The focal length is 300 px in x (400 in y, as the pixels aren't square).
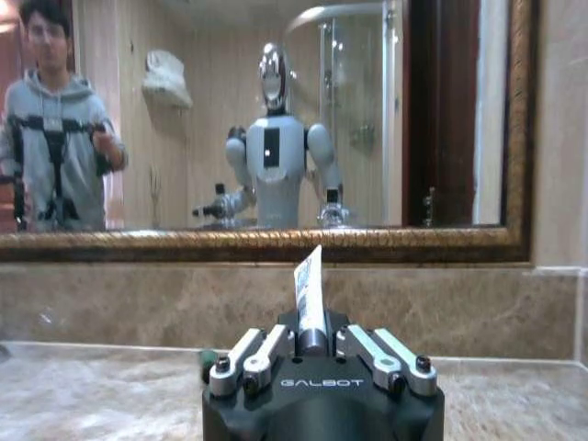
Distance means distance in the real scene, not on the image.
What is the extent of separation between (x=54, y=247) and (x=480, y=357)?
2.743 feet

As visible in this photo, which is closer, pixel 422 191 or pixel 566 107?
pixel 566 107

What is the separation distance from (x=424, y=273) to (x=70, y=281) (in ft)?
2.303

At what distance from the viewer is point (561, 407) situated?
16.53 inches

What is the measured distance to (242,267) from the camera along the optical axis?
57.1 centimetres

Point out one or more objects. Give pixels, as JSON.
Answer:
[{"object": "tube", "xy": [310, 292]}]

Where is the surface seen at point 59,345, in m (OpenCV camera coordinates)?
(-0.490, 0.184, 0.613)

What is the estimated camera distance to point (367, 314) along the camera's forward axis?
0.551 m

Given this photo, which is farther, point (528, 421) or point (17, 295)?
point (17, 295)

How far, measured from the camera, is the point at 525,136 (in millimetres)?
501

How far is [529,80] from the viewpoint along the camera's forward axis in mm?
503

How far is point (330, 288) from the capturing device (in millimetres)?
552

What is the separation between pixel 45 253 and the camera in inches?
24.08

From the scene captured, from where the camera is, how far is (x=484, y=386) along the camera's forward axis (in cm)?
46.6

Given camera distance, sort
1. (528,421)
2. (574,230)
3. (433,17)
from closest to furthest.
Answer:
1. (528,421)
2. (574,230)
3. (433,17)

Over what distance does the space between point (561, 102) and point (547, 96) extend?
0.082 feet

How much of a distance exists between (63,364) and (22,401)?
0.318 feet

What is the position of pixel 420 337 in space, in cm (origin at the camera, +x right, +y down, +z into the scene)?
(22.5, 15.1, 54.4)
